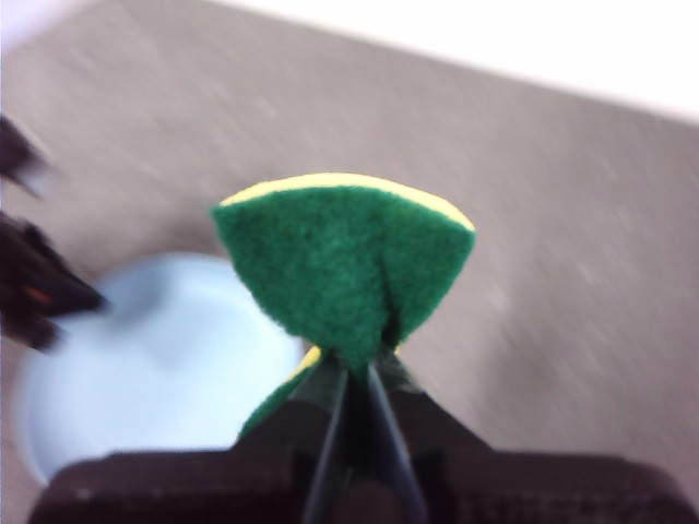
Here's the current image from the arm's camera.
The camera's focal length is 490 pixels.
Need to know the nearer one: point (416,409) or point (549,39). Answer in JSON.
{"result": "point (416,409)"}

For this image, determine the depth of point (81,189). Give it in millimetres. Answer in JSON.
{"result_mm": 532}

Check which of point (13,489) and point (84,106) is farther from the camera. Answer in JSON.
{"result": "point (84,106)"}

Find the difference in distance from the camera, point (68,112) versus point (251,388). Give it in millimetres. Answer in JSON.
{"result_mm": 219}

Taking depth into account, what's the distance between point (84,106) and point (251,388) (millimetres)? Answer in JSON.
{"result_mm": 451}

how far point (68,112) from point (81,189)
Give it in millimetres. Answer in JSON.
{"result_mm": 145}

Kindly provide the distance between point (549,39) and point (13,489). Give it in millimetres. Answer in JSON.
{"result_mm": 687}

